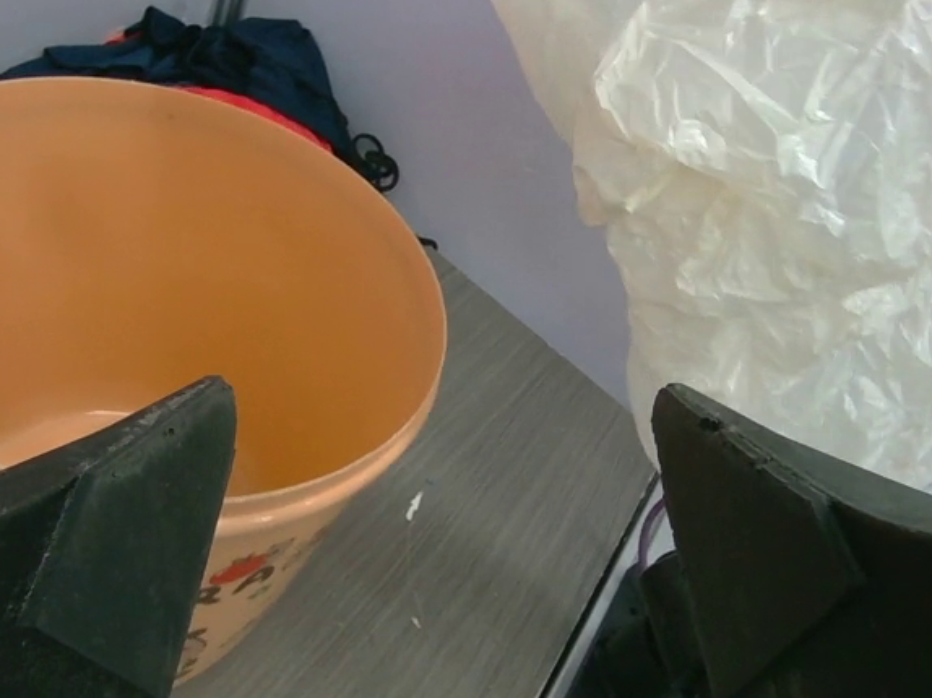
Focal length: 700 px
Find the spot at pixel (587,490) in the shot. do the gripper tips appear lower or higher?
The gripper tips are higher in the shot.
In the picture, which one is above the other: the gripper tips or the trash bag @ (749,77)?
In the picture, the trash bag @ (749,77) is above the gripper tips.
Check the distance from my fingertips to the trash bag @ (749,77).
6.2 inches in a straight line.
